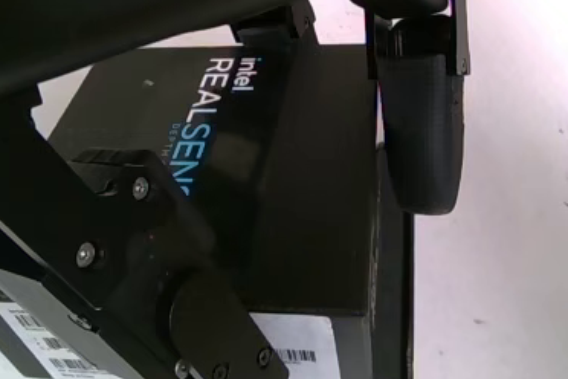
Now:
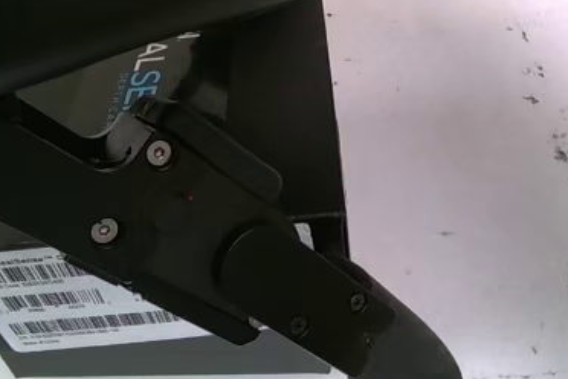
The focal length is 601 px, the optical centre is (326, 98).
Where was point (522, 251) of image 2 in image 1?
[544, 356]
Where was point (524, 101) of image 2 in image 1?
[565, 207]
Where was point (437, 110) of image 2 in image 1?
[486, 194]
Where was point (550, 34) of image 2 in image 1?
out of view
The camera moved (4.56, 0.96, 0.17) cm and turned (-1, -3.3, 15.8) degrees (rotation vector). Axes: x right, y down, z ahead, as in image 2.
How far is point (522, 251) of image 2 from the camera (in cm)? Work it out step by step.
In image 1: (544, 356)
Lens distortion: small
Corrected for the turn = (544, 356) rotated by (1, 3.3, -15.8) degrees = (645, 275)
Disparity in x = 645 - 522 = 123 px
Pixels from centre = 645 - 326 = 319 px
Depth = (focal length * move right - pixels from centre * move ahead) / disparity = (601 * 4.56 - 319 * 0.17) / 123 = (2740.56 - 54.23) / 123 = 2686.33 / 123 = 21.8 cm
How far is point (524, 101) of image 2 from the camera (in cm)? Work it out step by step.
In image 1: (565, 207)
Lens distortion: small
Corrected for the turn = (565, 207) rotated by (1, 3.3, -15.8) degrees = (625, 123)
Disparity in x = 625 - 524 = 101 px
Pixels from centre = 625 - 326 = 299 px
Depth = (focal length * move right - pixels from centre * move ahead) / disparity = (601 * 4.56 - 299 * 0.17) / 101 = (2740.56 - 50.83) / 101 = 2689.73 / 101 = 26.6 cm
